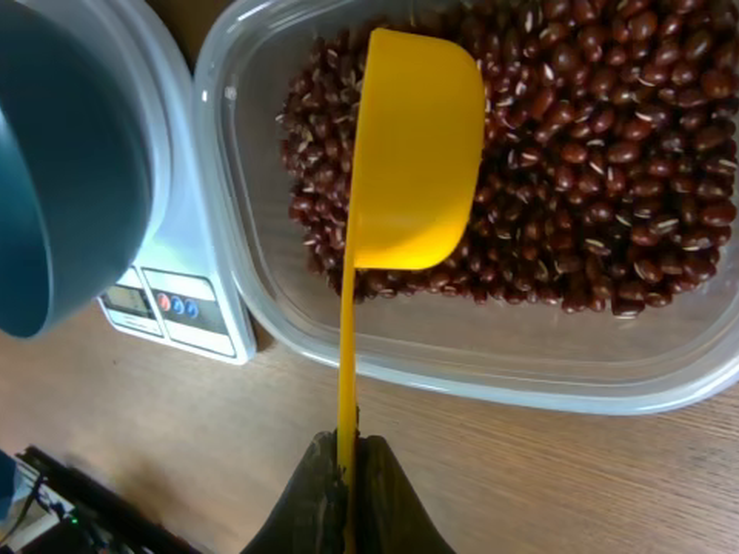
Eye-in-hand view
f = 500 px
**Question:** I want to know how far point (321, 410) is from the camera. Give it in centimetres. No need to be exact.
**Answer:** Point (321, 410) sits about 30 centimetres away.

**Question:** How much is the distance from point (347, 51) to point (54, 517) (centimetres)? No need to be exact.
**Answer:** 69 centimetres or so.

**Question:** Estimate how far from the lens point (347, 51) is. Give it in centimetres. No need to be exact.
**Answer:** Roughly 16 centimetres.

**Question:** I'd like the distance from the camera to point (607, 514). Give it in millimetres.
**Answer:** The camera is 216 millimetres from point (607, 514).

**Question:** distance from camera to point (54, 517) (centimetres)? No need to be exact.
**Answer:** Roughly 60 centimetres.

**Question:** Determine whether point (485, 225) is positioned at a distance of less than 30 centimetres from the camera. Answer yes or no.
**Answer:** yes

